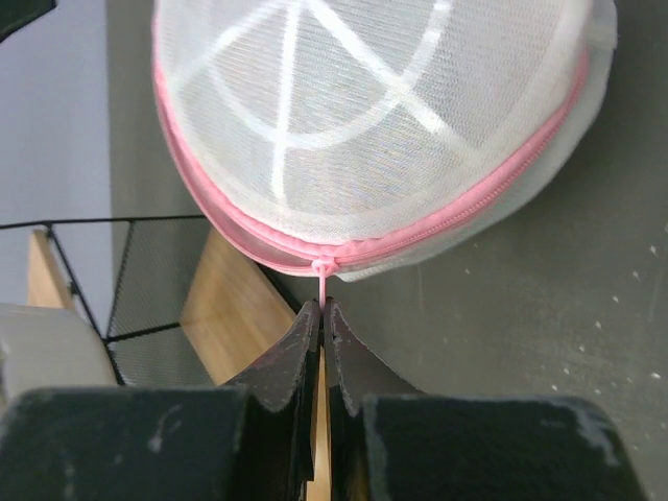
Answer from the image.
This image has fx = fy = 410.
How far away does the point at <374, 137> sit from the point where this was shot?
128 mm
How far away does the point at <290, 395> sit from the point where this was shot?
69 mm
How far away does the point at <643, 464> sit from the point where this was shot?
195 mm
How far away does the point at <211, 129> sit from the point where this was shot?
149 mm
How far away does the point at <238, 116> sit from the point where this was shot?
143 mm
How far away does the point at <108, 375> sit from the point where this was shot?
203 mm
